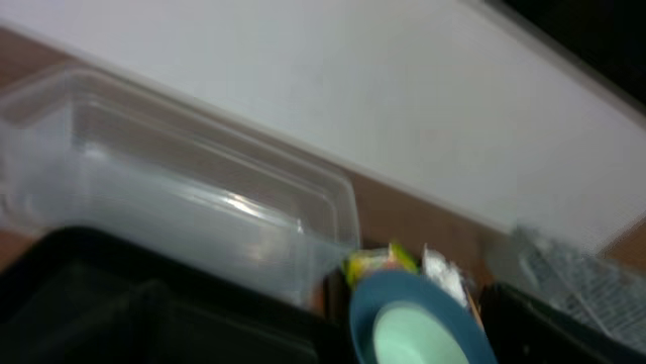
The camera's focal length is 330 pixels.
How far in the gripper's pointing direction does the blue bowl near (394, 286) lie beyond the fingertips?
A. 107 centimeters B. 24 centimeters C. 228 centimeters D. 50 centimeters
B

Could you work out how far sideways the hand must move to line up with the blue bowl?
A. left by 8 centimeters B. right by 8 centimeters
B

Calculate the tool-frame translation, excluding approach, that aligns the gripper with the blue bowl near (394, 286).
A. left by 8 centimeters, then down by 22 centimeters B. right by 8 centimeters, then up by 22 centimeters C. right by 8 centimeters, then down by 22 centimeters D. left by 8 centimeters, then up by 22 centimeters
C

